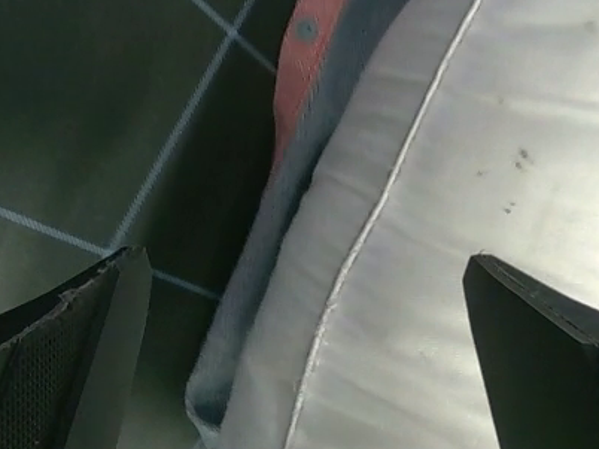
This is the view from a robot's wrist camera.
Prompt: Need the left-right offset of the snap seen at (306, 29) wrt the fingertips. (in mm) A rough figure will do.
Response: I'd say 2 mm left.

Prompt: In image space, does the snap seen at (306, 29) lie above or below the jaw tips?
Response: The snap seen at (306, 29) appears above the jaw tips in the photo.

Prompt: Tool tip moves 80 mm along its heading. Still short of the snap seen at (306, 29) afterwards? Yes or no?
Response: yes

